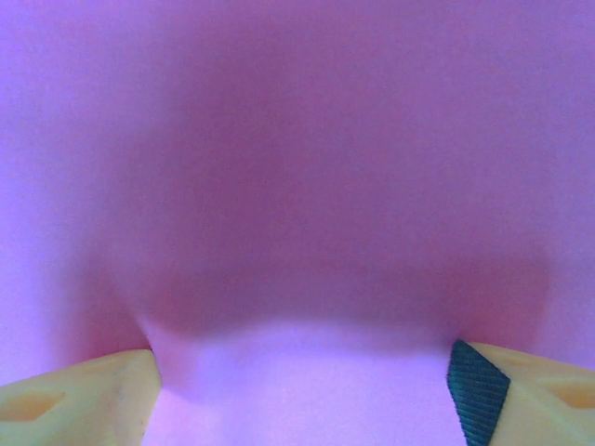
pixel 183,149 depth value: 3 inches
pixel 120,255 depth estimate: 3 inches
spatial distance pixel 120,255 to pixel 239,220: 1 inch
camera-to-pixel 145,252 distance: 3 inches
